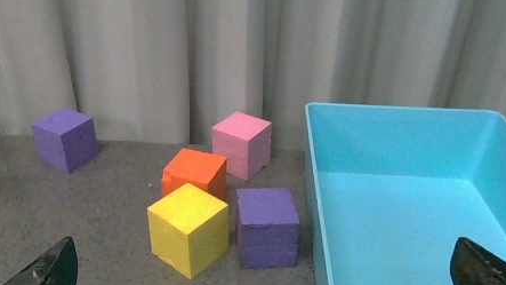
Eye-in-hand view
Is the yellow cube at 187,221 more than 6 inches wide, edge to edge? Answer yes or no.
no

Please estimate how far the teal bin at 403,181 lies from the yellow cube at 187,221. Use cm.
~32.5 centimeters

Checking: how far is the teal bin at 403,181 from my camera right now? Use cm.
The teal bin at 403,181 sits about 60.8 centimeters away.

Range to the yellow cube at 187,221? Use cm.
About 44.3 centimeters from the camera.

